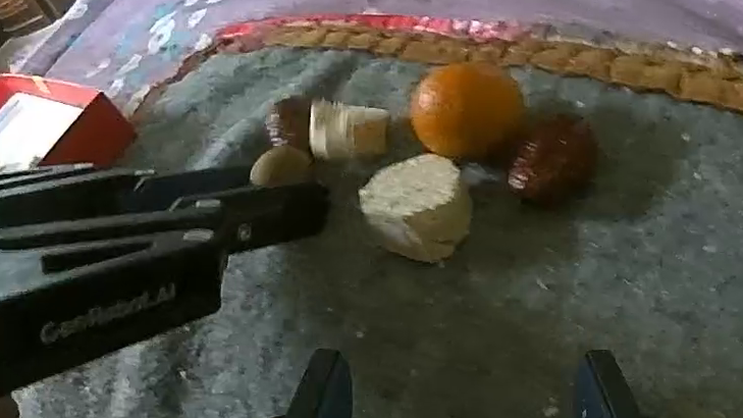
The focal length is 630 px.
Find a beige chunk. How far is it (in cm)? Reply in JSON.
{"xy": [415, 205], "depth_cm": 17.3}
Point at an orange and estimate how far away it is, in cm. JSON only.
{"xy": [466, 108], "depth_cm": 17.7}
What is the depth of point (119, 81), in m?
0.360
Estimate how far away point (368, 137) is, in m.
0.205
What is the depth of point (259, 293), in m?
0.196
